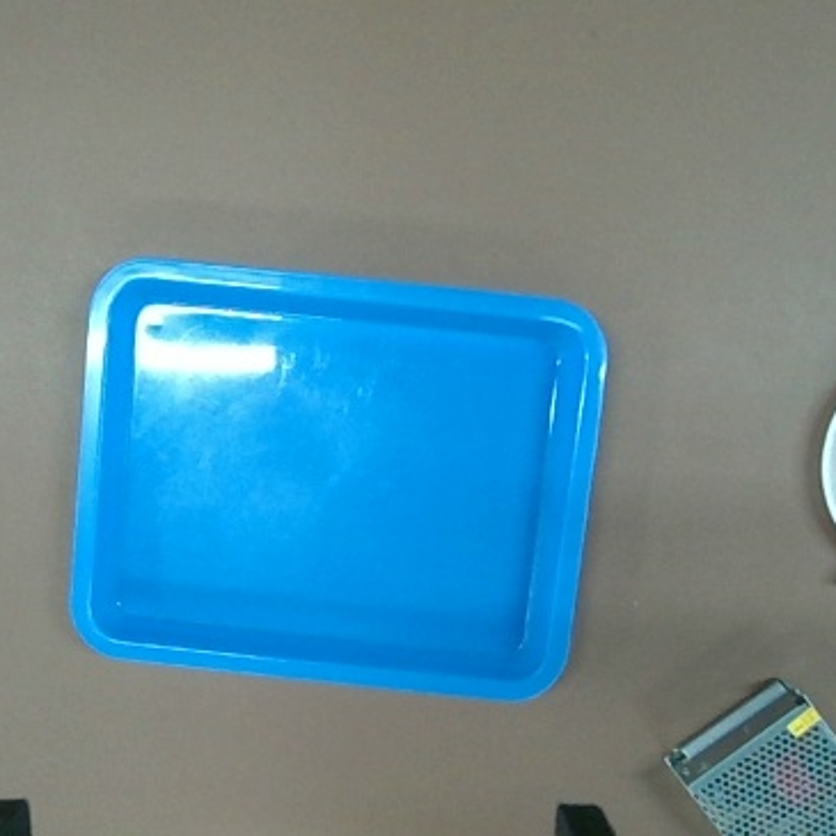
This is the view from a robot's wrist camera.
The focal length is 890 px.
Measured across, the blue tray comes to 0.333m.
